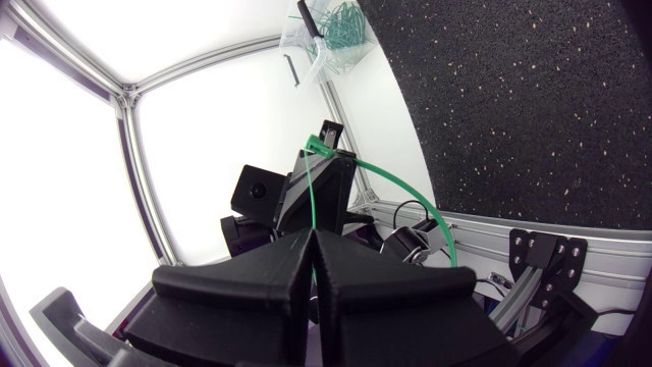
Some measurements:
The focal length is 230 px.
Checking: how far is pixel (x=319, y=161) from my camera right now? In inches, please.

Measured from the camera, pixel (x=319, y=161) is 5.3 in away.

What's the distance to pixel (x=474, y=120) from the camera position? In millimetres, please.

From the lens, pixel (x=474, y=120) is about 326 mm away.

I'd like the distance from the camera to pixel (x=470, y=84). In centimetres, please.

Measured from the camera, pixel (x=470, y=84) is 30.3 cm away.

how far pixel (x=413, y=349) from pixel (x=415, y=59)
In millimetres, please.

As the crow flies, pixel (x=413, y=349) to pixel (x=415, y=59) is 485 mm.

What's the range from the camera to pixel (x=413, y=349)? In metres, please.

The camera is separated from pixel (x=413, y=349) by 0.029 m.

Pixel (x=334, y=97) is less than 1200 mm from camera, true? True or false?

true

